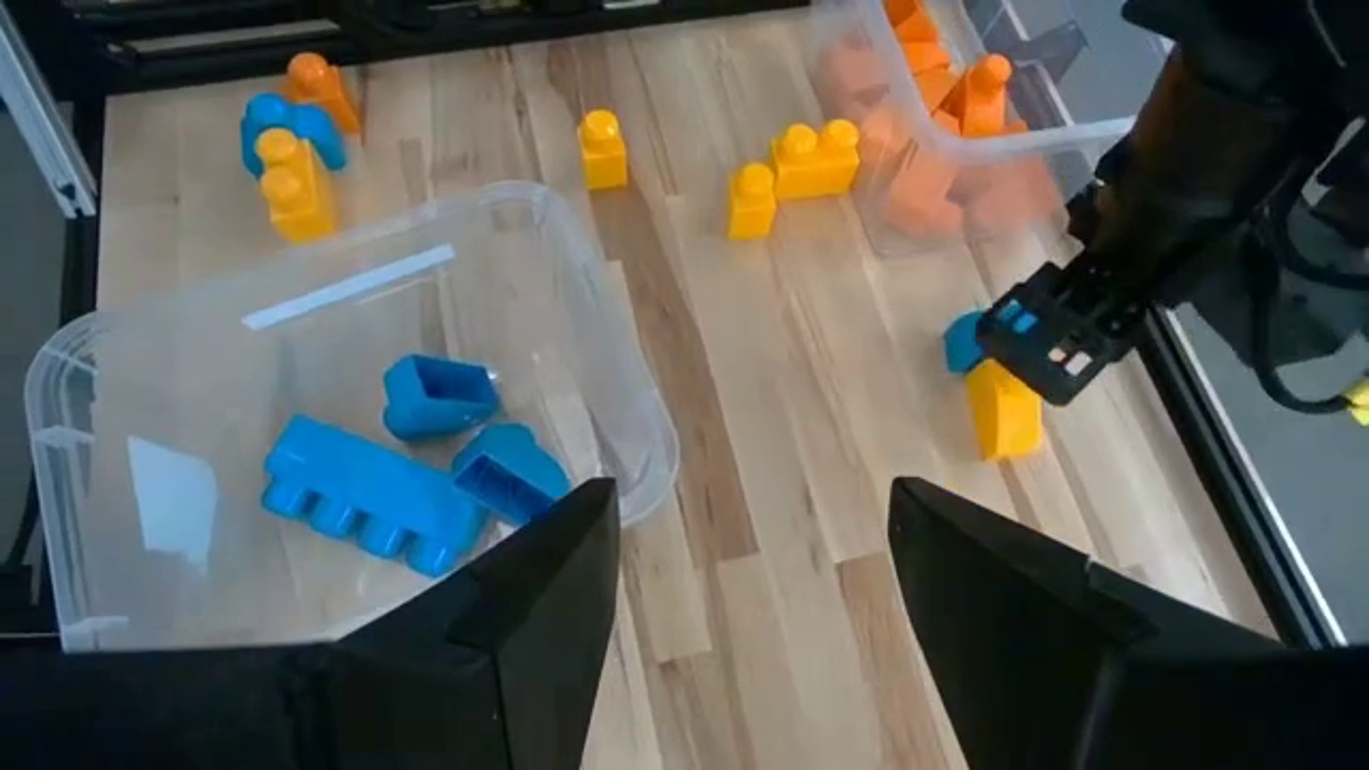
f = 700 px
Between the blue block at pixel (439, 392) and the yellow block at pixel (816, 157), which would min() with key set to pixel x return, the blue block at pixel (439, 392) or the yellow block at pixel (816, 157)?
The blue block.
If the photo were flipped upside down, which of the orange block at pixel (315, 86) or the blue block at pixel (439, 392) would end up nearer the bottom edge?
The orange block.
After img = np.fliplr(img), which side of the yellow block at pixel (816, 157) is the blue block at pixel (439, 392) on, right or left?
Right.
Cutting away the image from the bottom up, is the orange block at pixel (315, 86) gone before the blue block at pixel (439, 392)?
No.
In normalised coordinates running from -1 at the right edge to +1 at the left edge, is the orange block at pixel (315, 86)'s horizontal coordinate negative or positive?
Positive.
